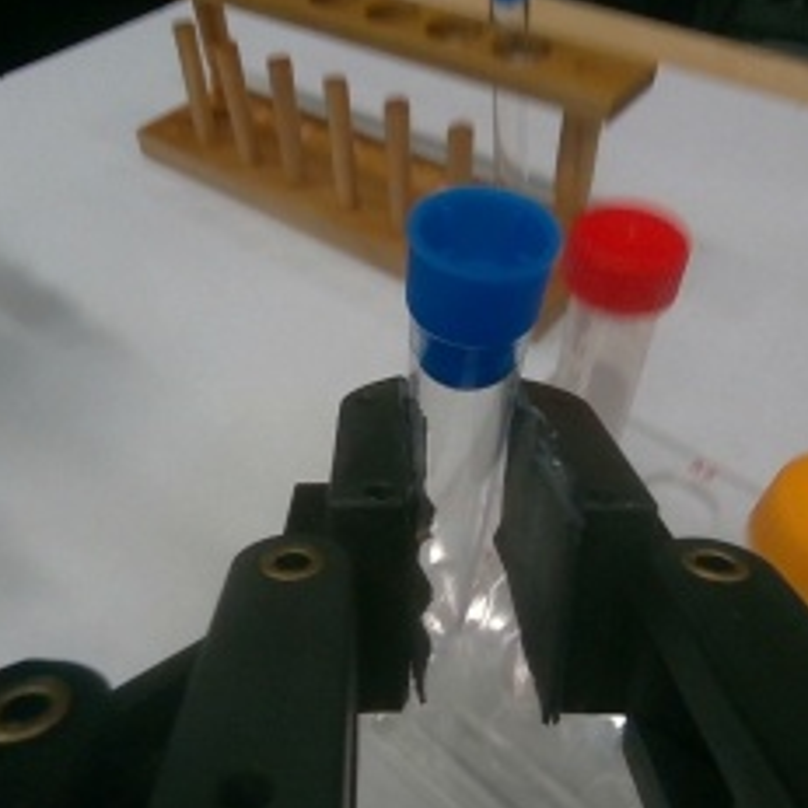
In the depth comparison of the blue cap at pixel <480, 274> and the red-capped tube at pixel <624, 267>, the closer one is the blue cap.
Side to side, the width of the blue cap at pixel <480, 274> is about 1.3 cm.
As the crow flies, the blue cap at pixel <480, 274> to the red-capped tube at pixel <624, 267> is 6.5 cm.
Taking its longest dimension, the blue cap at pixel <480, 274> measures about 2.0 cm.
